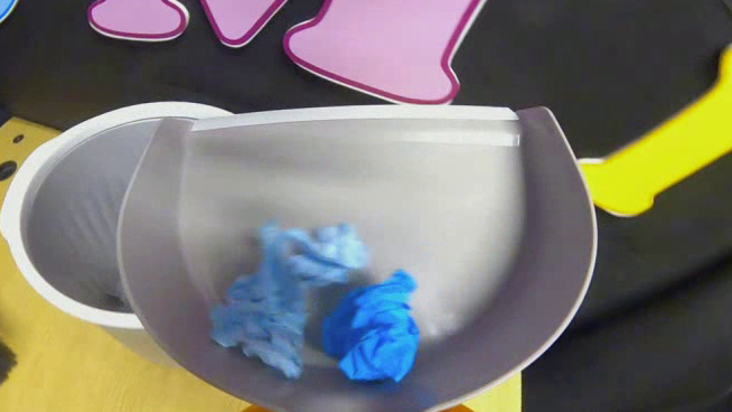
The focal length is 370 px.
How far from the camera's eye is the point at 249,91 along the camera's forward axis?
0.27 m

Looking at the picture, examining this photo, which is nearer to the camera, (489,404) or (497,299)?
(497,299)

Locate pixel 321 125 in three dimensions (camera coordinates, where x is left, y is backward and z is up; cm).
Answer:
(2.0, -16.2, 4.2)

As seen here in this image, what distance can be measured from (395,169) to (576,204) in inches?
3.27

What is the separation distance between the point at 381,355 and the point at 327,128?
0.11 m

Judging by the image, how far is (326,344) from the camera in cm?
13.4

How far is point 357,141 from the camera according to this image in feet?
0.53

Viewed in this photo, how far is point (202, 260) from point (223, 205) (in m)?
0.03

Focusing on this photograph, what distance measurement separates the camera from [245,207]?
160mm

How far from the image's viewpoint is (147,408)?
0.27 meters

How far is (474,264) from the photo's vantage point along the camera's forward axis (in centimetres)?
15.0

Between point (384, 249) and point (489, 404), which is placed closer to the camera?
point (384, 249)

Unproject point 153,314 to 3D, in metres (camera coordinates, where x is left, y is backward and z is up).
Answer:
(0.076, -0.107, -0.043)

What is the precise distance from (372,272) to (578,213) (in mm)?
93

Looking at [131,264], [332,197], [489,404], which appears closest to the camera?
[131,264]

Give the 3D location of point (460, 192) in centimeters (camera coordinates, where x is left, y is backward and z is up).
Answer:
(-4.4, -16.1, 0.8)

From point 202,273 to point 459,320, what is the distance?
4.53 inches

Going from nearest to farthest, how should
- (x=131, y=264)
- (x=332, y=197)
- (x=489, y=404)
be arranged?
(x=131, y=264) → (x=332, y=197) → (x=489, y=404)

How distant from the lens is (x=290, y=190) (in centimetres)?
16.2

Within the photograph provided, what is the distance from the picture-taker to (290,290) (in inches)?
5.52

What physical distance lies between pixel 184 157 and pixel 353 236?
9.7 cm

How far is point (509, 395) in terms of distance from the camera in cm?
42.7
